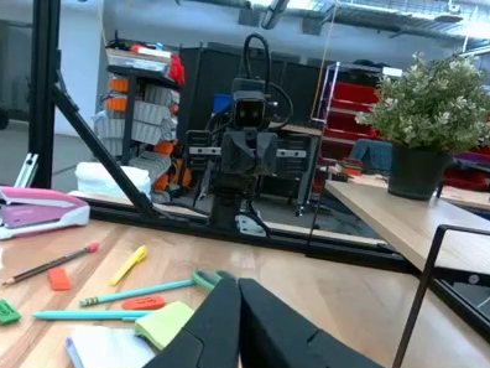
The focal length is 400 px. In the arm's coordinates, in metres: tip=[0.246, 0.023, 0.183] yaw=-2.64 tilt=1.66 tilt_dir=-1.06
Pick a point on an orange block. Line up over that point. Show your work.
Orange block: at (58, 276)
Spot straight below the gripper: below the picture
Gap right in the picture ~ -0.163 m
Gap up in the picture ~ 0.375 m
Picture right, in the arm's axes = (cos(yaw), sin(yaw)) = (cos(-2.64), sin(-2.64)) = (-0.877, -0.481)
Picture up, in the arm's axes = (-sin(yaw), cos(yaw)) = (0.481, -0.877)
Move = gap right * picture right + gap up * picture up = -0.163 * (-0.877, -0.481) + 0.375 * (0.481, -0.877) = (0.323, -0.250) m
Target = tip + move = (0.246, 0.023) + (0.323, -0.250) = (0.569, -0.227) m
Length of the move = sqrt(0.323**2 + (-0.250)**2) = 0.408 m
Lined up already (within 0.02 m)? 0.408 >= 0.02, so no
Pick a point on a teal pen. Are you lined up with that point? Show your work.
Teal pen: at (63, 315)
Spot straight below the gripper: below the picture
Gap right in the picture ~ -0.129 m
Gap up in the picture ~ 0.287 m
Picture right, in the arm's axes = (cos(yaw), sin(yaw)) = (cos(-2.64), sin(-2.64)) = (-0.877, -0.481)
Picture up, in the arm's axes = (-sin(yaw), cos(yaw)) = (0.481, -0.877)
Move = gap right * picture right + gap up * picture up = -0.129 * (-0.877, -0.481) + 0.287 * (0.481, -0.877) = (0.251, -0.190) m
Target = tip + move = (0.246, 0.023) + (0.251, -0.190) = (0.497, -0.167) m
Length of the move = sqrt(0.251**2 + (-0.190)**2) = 0.315 m
Lined up (within 0.02 m)? 0.315 >= 0.02, so no
